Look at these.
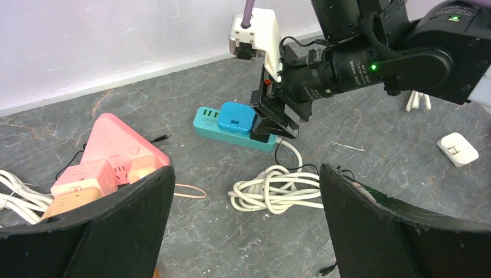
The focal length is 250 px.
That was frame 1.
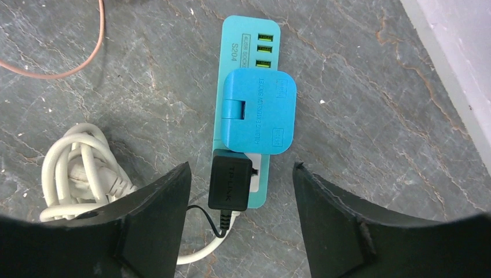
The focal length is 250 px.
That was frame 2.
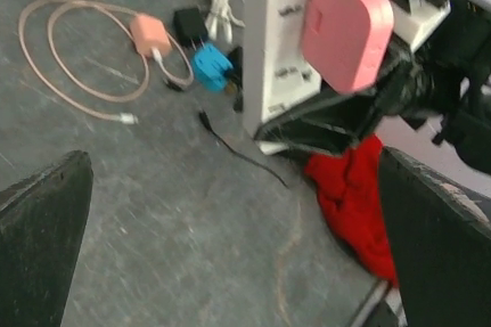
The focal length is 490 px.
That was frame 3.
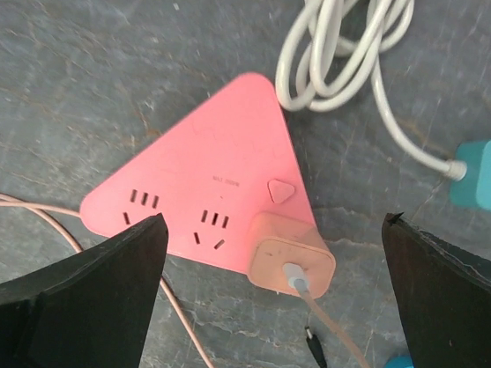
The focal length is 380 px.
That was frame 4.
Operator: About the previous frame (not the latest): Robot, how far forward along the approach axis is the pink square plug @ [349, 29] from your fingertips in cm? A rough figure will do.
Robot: The axial distance from the jaws to the pink square plug @ [349, 29] is 13 centimeters.
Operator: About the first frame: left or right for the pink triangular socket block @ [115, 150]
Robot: Horizontally, the pink triangular socket block @ [115, 150] is offset from the gripper to the left.
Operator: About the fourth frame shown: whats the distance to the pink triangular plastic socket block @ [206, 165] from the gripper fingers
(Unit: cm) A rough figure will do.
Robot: The separation between the fingertips and the pink triangular plastic socket block @ [206, 165] measures 8 centimeters.
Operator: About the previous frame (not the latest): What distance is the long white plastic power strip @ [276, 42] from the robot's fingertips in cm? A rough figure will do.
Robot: Straight-line range from the fingertips to the long white plastic power strip @ [276, 42]: 18 centimeters.
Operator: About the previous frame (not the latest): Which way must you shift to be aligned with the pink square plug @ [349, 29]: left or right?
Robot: To center on the pink square plug @ [349, 29], the arm must translate right.
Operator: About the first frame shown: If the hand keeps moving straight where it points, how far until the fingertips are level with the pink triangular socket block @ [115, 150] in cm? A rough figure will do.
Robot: Along the gripper's pointing direction, the pink triangular socket block @ [115, 150] lies ahead of the fingertips by 16 centimeters.
